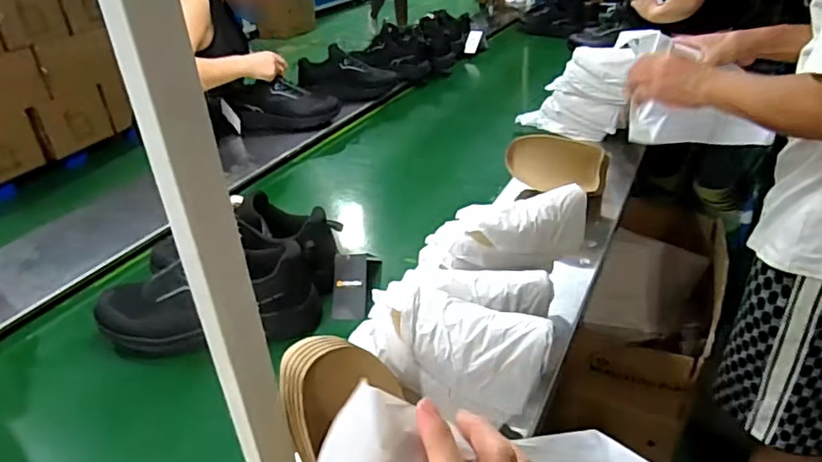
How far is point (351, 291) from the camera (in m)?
0.91
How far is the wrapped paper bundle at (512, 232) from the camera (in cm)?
80.1
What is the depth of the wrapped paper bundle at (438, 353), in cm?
61.3
